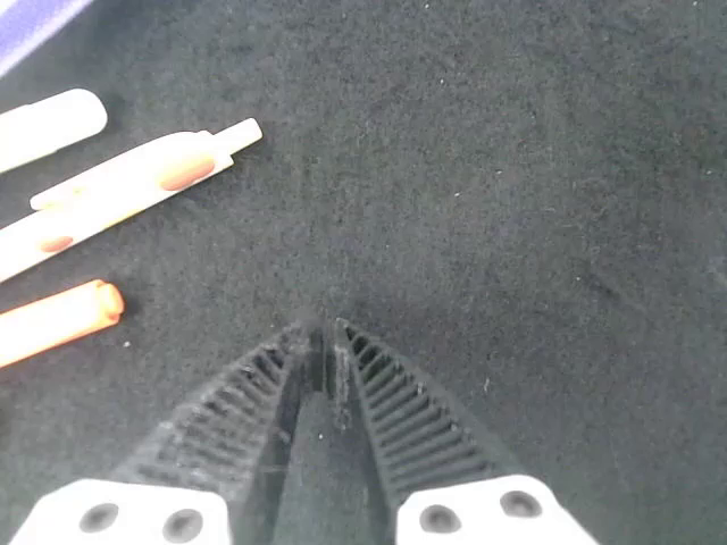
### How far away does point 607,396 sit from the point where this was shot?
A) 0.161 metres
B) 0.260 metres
A

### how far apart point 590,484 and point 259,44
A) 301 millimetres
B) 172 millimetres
B

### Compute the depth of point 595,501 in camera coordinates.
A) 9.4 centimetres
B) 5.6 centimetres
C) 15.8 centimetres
C

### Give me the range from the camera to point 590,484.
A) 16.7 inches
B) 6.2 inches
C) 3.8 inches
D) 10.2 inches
B

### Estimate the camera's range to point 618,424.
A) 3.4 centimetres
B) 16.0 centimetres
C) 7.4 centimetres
B

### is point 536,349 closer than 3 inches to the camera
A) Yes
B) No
B

